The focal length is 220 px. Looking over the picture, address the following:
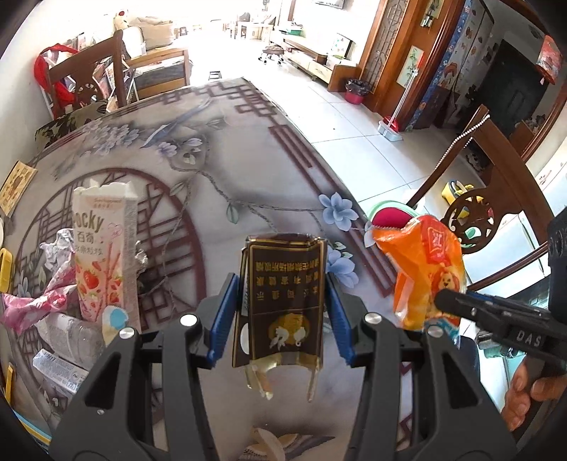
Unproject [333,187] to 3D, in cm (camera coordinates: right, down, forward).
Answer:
(8.2, -5.5, 33.4)

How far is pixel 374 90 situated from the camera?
1.94m

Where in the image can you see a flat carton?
[60, 368]

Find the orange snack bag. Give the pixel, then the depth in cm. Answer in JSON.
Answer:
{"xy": [421, 269], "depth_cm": 14.5}

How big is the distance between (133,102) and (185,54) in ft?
1.99

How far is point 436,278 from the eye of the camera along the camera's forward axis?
0.455ft

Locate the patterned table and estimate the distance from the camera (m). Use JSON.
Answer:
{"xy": [219, 149], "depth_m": 0.346}

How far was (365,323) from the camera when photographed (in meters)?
0.07

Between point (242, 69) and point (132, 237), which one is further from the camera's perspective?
point (242, 69)

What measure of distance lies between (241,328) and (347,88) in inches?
99.96

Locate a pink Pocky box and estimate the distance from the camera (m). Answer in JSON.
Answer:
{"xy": [103, 255], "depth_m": 0.146}

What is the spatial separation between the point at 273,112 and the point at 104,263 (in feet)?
1.36

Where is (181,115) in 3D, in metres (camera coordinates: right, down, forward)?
(-0.215, -0.229, 0.391)

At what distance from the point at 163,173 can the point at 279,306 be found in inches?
11.78

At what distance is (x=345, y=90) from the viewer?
2.23 m

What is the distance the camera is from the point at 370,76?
6.251 ft

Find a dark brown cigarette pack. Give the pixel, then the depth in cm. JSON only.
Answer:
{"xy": [281, 298], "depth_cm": 10.3}

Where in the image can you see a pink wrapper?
(32, 305)

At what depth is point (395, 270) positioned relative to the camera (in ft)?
0.90

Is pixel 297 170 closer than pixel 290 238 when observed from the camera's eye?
No

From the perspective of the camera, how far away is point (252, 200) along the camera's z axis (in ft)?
0.99

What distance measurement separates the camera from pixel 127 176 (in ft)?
0.96
